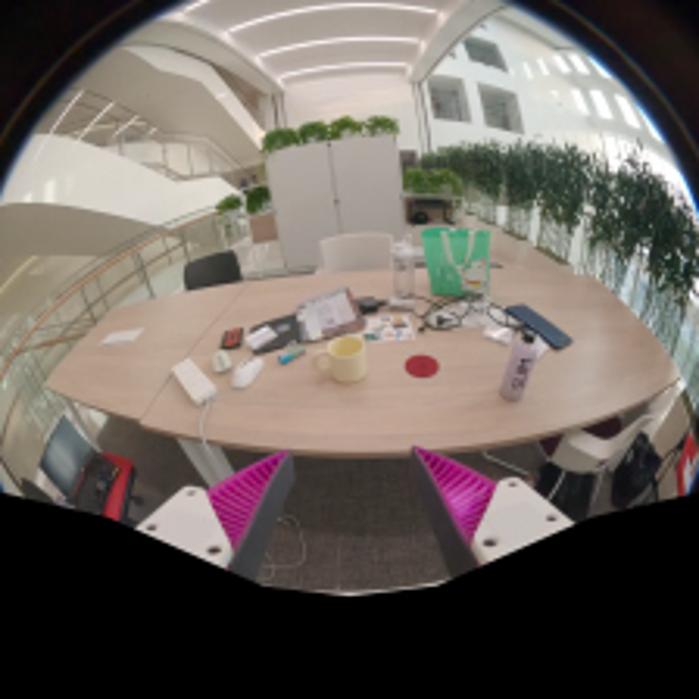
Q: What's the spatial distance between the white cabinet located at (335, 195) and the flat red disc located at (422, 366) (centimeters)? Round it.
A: Straight line: 293 centimeters.
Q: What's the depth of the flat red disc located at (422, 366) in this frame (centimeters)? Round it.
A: Depth: 71 centimeters.
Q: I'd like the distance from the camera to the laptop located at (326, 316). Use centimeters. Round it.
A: Roughly 95 centimeters from the viewpoint.
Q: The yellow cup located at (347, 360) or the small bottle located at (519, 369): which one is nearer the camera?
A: Should be the small bottle.
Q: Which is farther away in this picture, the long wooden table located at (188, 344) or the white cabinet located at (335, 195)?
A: The white cabinet sits farther back.
